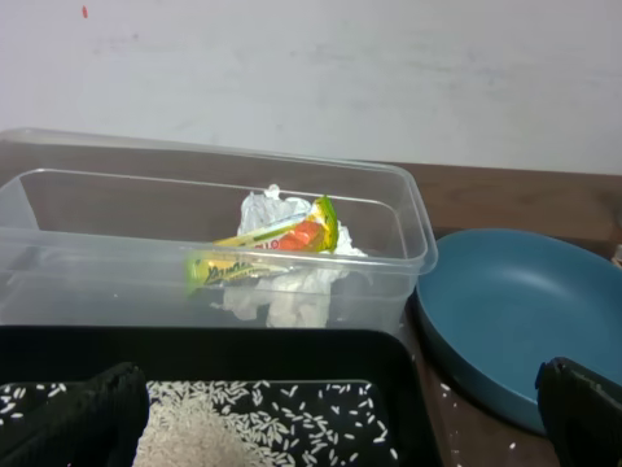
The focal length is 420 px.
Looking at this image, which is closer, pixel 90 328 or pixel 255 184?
pixel 90 328

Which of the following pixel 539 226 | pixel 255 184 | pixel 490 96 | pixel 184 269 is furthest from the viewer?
pixel 490 96

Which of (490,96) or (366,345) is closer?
(366,345)

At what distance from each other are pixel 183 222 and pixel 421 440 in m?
0.267

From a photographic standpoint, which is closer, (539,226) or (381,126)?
(539,226)

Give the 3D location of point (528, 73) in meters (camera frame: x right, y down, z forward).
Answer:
(0.299, -0.221, 0.558)

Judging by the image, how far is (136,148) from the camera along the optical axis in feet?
1.152

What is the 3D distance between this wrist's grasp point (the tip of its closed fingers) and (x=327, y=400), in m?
0.191

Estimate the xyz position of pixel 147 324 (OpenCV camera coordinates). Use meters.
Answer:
(-0.109, 0.061, 0.290)

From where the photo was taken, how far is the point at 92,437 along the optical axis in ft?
0.272

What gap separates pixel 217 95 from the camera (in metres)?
0.557

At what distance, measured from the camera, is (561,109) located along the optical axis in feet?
1.927

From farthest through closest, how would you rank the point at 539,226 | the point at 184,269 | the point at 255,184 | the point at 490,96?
the point at 490,96
the point at 539,226
the point at 255,184
the point at 184,269

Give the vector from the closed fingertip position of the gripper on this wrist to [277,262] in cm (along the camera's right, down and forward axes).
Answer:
(-2.4, -1.7, 15.1)

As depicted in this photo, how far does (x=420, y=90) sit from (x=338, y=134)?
126 millimetres

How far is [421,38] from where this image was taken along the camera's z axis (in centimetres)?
53.0

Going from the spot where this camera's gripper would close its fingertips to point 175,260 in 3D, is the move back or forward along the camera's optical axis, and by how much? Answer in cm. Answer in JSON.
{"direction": "forward", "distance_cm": 15.4}

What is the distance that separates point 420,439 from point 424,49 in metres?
0.476

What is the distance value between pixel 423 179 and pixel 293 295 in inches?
14.72

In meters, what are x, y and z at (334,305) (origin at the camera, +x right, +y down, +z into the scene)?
(0.016, 0.047, 0.273)

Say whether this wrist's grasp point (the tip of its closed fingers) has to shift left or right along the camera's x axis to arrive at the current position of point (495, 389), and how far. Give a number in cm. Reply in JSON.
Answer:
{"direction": "right", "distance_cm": 10.4}

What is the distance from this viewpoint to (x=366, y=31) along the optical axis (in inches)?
20.56

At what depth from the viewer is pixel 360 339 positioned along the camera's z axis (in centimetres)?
27.2

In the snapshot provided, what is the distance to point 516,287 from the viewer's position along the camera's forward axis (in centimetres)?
36.9

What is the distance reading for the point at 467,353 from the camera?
1.013 ft

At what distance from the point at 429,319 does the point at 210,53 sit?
0.430 m

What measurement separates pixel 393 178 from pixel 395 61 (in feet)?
0.921
